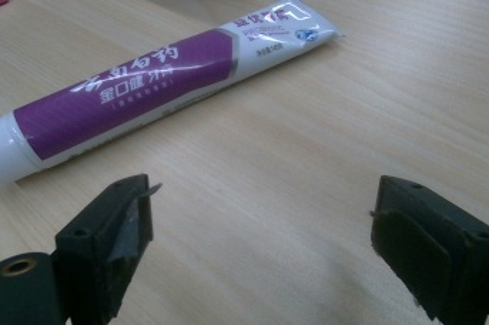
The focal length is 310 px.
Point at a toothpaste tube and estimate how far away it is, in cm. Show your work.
Position in the image: (56, 127)
Edges: (137, 58), (162, 116)
Size in pixels = √((162 - 137)² + (116 - 58)²) = 63 px
Real size ≈ 3.0 cm
Depth = focal length · real size / size in pixels = 310 · 3.0 / 63 = 14.8 cm
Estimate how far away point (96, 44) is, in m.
0.21
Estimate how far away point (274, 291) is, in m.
0.12
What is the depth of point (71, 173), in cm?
15.5
